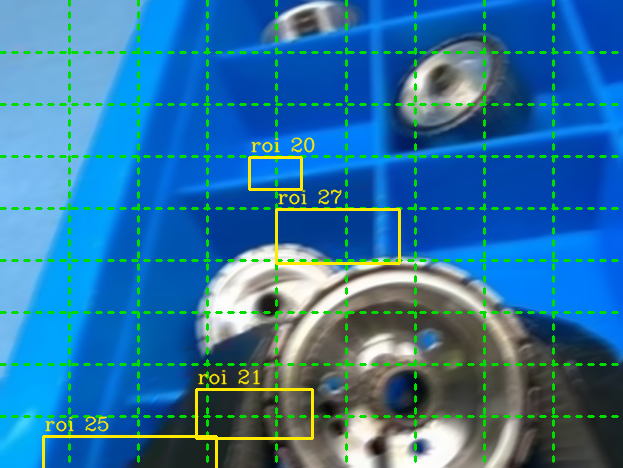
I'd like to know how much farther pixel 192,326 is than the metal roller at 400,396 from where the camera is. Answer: 6.0 centimetres.
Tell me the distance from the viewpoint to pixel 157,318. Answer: 14.2 centimetres.
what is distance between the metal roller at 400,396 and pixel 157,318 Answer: 6.5 centimetres.
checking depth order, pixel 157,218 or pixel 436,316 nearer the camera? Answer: Pixel 436,316.
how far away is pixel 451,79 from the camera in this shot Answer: 17.8 centimetres.
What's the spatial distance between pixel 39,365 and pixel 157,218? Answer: 4.6 centimetres.
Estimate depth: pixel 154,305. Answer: 14.1 centimetres.
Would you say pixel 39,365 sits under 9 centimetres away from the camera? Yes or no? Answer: No.
